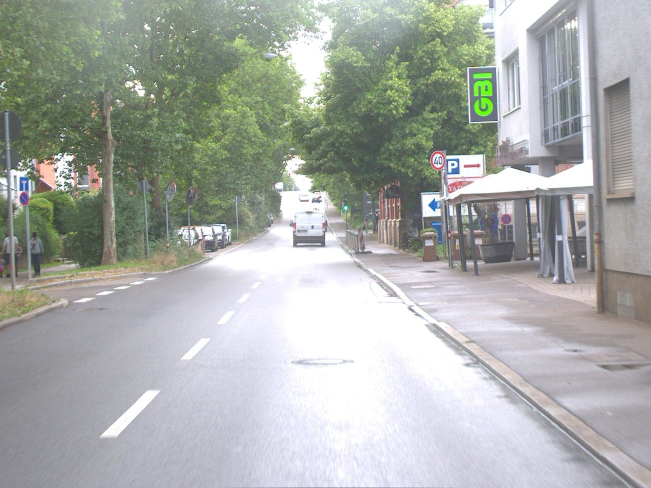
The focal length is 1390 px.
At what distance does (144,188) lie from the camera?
50729 millimetres

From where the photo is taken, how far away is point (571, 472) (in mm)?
8471

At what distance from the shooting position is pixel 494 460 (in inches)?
352

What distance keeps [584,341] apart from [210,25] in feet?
128

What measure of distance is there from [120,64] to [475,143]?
23.3 meters

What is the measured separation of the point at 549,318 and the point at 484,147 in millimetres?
41064

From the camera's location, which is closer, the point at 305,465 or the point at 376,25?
the point at 305,465

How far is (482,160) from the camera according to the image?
171 feet

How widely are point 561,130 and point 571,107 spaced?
1.49 metres

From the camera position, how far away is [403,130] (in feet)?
202

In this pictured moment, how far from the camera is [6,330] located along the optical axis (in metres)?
20.6

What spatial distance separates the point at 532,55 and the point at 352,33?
23.4 m

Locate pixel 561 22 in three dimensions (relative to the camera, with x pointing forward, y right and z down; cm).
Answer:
(3694, 627, -585)

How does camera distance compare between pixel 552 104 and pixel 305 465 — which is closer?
pixel 305 465

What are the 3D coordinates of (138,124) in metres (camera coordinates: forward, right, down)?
(51.54, -6.89, -4.38)

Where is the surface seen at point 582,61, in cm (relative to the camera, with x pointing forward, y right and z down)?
(3464, 638, -451)

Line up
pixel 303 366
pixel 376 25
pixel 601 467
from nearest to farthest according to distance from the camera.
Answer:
1. pixel 601 467
2. pixel 303 366
3. pixel 376 25

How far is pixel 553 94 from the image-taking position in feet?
128

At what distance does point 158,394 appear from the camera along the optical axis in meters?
12.3

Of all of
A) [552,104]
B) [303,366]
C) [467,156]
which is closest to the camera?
[303,366]

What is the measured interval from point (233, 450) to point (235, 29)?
54.6 meters

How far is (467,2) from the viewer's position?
65.2 metres

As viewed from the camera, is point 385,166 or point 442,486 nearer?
point 442,486
